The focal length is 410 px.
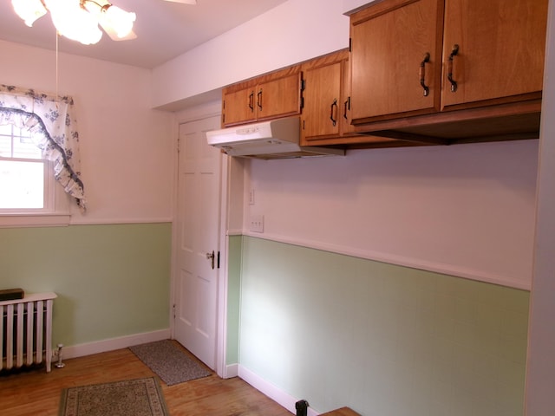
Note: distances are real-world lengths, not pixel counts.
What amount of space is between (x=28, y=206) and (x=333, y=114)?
2.67 metres

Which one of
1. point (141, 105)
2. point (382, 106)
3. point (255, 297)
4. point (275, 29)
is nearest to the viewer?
point (382, 106)

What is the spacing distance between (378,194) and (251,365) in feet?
5.87

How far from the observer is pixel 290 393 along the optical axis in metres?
2.80

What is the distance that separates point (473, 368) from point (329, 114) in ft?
4.48

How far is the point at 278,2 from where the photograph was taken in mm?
2430

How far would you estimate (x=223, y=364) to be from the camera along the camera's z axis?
326 cm

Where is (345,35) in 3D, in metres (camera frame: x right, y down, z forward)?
(0.34, -0.87, 2.07)

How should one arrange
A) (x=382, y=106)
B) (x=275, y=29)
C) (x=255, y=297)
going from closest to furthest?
(x=382, y=106), (x=275, y=29), (x=255, y=297)

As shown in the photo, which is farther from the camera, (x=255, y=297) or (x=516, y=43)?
(x=255, y=297)

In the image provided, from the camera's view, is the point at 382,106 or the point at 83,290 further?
the point at 83,290

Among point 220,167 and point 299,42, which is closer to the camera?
point 299,42

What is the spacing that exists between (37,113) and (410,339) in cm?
315

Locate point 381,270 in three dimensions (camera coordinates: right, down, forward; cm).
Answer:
(55, 33, 218)

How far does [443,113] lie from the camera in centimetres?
136

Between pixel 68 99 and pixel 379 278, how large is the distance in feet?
9.50

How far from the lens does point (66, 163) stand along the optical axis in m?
3.38

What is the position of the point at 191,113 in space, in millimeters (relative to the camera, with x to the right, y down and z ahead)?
(-793, -865, 3760)

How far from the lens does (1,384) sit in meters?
3.05

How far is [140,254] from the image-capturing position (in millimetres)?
3889

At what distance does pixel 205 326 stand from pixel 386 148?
225 cm

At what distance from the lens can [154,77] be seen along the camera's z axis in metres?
3.85

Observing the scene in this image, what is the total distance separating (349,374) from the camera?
2.37 metres
